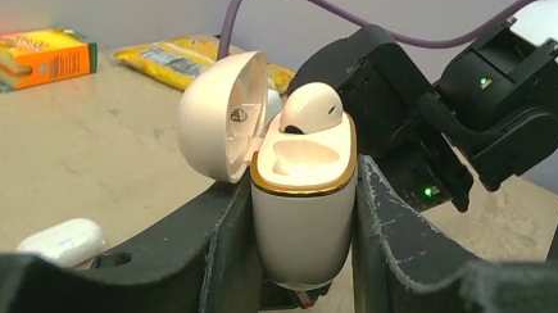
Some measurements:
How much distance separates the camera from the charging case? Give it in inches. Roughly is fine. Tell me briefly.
Roughly 4 inches from the viewpoint.

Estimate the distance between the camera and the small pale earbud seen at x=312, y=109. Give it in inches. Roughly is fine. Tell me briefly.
5 inches or so.

